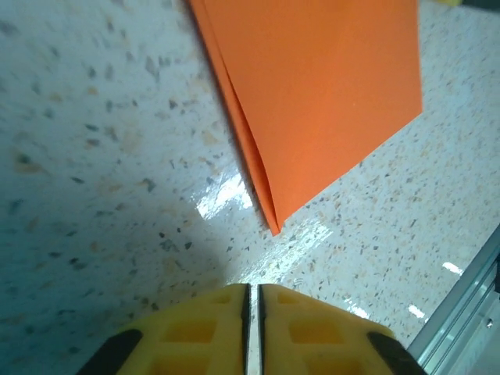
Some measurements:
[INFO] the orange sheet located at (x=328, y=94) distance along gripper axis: 3.9 centimetres
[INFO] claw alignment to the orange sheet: Right: 2.5 centimetres, up: 5.4 centimetres
